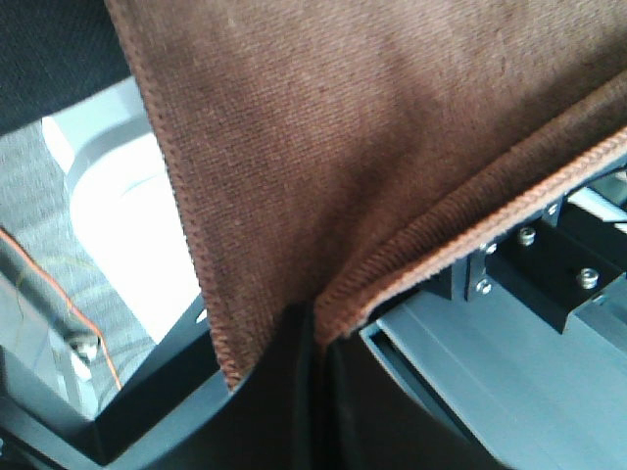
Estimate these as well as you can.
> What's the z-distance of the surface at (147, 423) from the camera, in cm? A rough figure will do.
Depth: 24 centimeters.
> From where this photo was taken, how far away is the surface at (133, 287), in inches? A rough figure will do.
19 inches, roughly.
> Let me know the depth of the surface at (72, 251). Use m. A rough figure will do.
It's roughly 1.12 meters from the lens.
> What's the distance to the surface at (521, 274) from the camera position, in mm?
Estimated at 275 millimeters.
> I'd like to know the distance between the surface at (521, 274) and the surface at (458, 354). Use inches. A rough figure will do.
Best guess: 4 inches.
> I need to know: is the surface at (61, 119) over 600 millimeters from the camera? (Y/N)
N.
